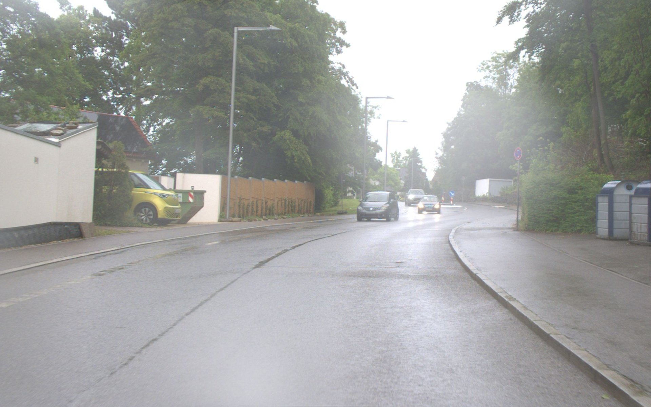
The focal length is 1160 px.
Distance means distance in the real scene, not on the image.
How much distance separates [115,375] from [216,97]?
51.5 meters

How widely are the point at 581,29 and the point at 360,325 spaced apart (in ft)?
116

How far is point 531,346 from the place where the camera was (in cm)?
1115

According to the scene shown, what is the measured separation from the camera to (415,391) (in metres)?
8.67

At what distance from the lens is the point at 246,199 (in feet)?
169

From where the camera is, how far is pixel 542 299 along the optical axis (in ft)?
48.3

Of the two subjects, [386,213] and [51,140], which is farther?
[386,213]

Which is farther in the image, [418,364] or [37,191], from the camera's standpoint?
[37,191]

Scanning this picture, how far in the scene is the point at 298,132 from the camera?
64149 millimetres

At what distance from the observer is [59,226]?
26.6 metres

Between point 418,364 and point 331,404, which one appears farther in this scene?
point 418,364

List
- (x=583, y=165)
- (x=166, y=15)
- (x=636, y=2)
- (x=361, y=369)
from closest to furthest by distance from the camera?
(x=361, y=369)
(x=583, y=165)
(x=636, y=2)
(x=166, y=15)

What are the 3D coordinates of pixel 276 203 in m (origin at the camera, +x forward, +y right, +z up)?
(56.79, -2.31, -0.19)

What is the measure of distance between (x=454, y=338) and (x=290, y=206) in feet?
159

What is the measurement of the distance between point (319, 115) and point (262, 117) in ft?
11.5

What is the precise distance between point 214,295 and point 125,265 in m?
5.63

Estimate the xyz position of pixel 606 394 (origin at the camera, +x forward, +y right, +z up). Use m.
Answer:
(8.57, 2.09, -1.43)

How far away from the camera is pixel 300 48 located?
221ft

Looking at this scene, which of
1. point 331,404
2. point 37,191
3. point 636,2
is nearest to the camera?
point 331,404

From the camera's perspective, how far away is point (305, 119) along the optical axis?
6512 cm

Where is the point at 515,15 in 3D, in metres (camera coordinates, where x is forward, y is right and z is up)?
(44.67, 7.38, 7.04)

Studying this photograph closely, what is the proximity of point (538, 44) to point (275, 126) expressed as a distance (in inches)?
820

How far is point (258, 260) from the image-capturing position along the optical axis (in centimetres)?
2266
